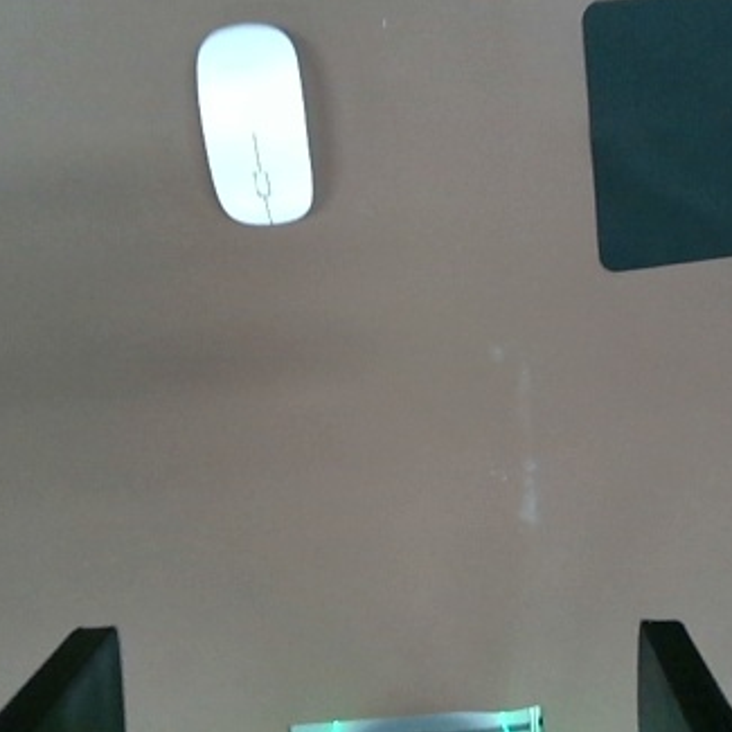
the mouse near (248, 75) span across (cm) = 5.8
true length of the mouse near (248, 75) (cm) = 11.5
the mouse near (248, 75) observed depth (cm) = 48.8
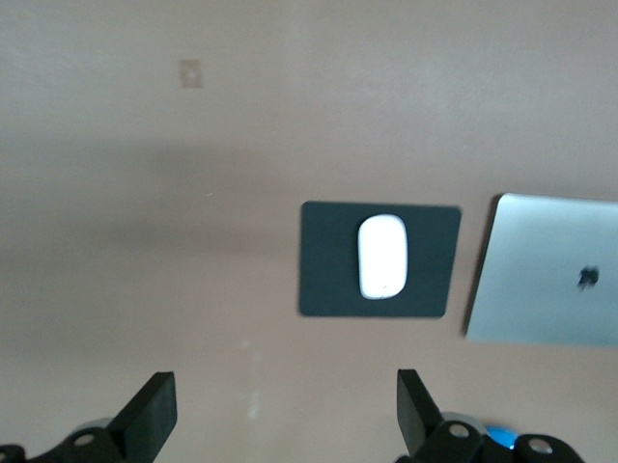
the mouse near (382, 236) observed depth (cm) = 47.0
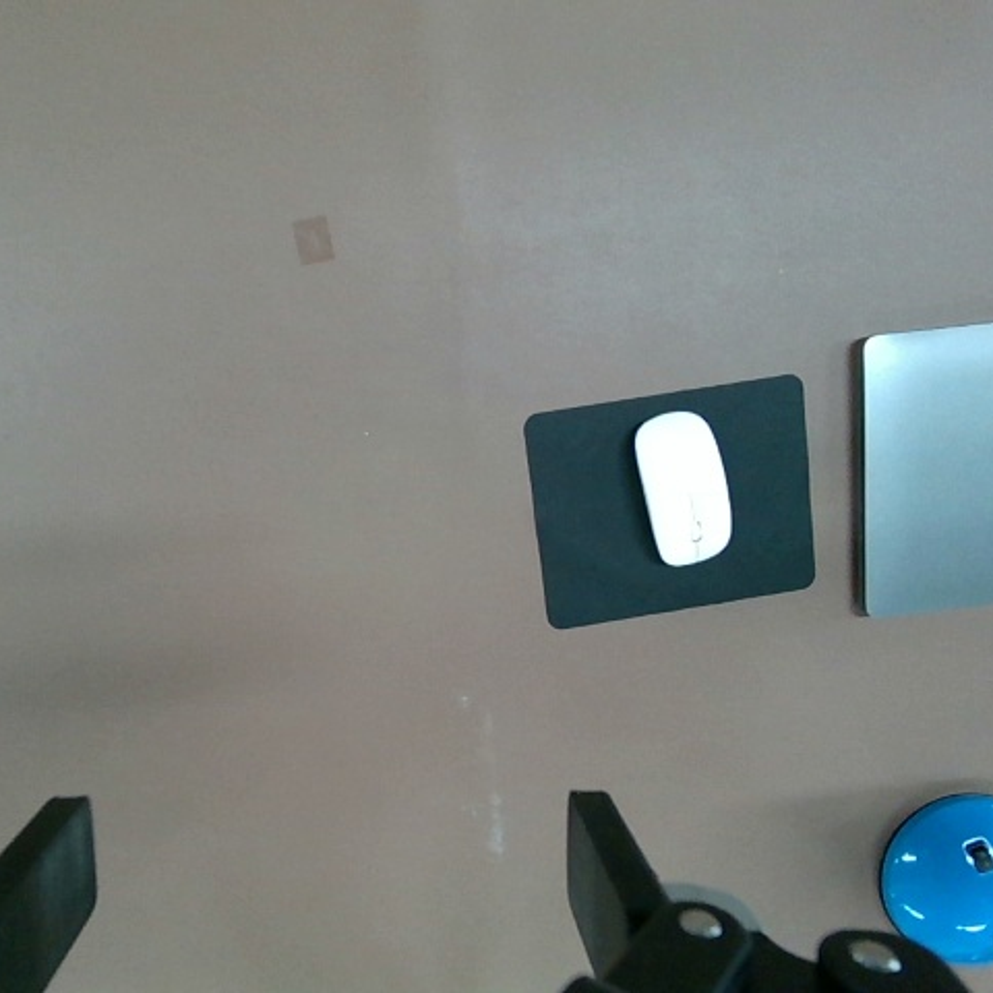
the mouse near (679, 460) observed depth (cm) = 56.7
